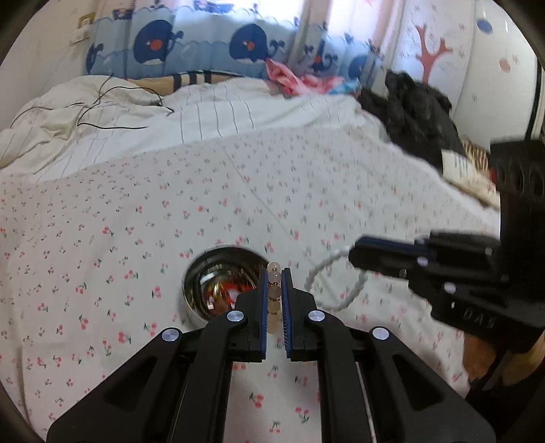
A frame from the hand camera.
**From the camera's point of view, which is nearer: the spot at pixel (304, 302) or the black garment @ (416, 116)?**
The spot at pixel (304, 302)

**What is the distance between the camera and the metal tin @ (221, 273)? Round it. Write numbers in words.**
Twenty-two centimetres

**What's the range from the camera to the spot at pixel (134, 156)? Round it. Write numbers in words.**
Forty centimetres

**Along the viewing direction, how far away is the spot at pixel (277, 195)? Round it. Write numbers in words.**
Thirty-six centimetres

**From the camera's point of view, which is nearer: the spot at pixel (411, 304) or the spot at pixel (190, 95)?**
The spot at pixel (411, 304)

